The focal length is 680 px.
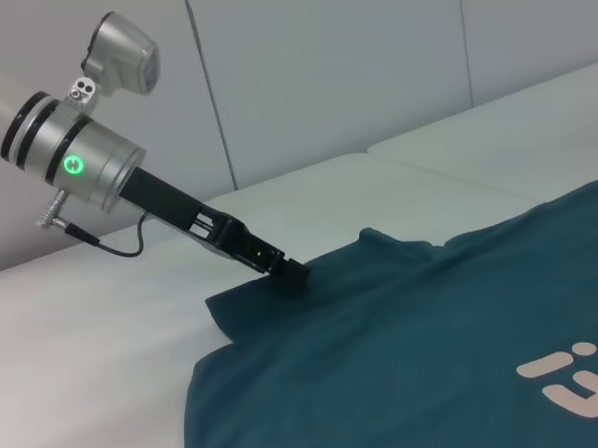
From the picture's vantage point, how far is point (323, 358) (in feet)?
1.494

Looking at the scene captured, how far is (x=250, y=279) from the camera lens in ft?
2.032

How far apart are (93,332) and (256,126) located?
390mm

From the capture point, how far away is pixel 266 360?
468 millimetres

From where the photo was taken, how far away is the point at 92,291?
26.35 inches

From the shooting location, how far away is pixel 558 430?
1.137ft

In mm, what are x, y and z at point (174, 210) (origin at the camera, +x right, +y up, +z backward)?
(-86, 10, -473)

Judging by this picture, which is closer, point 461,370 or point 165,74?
point 461,370

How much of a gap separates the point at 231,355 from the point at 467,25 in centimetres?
69.0

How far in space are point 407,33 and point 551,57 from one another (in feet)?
0.883

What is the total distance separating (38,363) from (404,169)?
1.499 ft

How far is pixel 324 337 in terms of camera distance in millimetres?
480

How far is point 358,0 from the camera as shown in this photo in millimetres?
901

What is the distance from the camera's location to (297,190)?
0.826 meters

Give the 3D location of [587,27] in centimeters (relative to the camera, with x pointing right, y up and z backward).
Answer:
(45.8, 31.3, -106.8)

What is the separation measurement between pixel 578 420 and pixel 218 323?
0.286 m

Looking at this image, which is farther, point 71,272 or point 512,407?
point 71,272

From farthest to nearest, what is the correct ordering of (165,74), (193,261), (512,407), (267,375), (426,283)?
(165,74), (193,261), (426,283), (267,375), (512,407)

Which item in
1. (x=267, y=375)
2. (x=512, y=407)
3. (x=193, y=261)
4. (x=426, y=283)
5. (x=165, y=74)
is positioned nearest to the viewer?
(x=512, y=407)

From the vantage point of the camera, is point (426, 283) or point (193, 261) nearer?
point (426, 283)

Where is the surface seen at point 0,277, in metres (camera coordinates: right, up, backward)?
(-0.327, -0.058, -0.767)

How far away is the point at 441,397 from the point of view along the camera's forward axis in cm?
39.3

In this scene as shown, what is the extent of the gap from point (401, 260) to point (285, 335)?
0.430 ft
